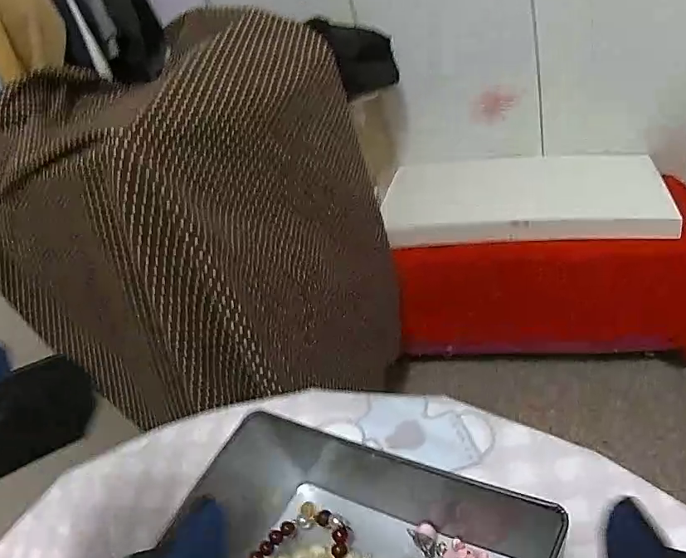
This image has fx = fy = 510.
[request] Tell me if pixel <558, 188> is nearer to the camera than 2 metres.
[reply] yes
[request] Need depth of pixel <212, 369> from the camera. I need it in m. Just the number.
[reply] 0.662
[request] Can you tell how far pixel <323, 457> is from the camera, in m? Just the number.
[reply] 0.214
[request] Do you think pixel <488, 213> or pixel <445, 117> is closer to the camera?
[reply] pixel <488, 213>
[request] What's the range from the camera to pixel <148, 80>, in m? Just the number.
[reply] 1.067
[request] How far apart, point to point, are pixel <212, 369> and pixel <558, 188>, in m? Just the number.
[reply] 0.786
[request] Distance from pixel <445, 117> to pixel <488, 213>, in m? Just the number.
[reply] 0.316
